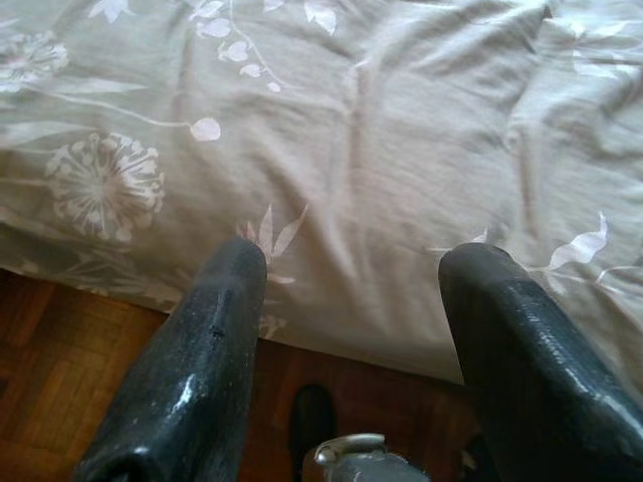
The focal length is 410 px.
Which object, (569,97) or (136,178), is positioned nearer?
(136,178)

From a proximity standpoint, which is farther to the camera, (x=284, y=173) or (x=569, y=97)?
(x=569, y=97)

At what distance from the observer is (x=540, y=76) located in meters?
0.35

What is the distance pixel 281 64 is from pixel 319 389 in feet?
1.77

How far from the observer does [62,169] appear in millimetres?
298

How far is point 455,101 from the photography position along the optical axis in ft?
1.10

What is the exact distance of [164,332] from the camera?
0.208 feet

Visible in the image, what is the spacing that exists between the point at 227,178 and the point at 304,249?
0.256ft

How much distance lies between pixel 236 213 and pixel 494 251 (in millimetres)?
234

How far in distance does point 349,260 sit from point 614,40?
0.33 m

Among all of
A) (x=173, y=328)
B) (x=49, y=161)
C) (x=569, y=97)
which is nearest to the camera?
(x=173, y=328)

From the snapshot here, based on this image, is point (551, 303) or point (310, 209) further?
point (310, 209)

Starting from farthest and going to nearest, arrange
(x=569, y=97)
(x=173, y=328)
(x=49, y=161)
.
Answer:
(x=569, y=97) → (x=49, y=161) → (x=173, y=328)

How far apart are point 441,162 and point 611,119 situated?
0.17 metres

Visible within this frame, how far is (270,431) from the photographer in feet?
2.22

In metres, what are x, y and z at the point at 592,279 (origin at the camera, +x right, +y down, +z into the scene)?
(0.207, 0.030, 0.302)

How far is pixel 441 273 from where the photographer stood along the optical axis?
0.10 meters

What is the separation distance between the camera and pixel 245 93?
0.32 m

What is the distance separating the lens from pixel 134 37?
32.2 cm

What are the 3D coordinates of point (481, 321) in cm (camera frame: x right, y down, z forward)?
(3.2, 1.6, 7.9)

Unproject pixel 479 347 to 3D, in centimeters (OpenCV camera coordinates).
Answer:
(3.2, 2.2, 8.0)

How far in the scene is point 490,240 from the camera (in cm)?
30.5

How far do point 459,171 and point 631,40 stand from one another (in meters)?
0.23
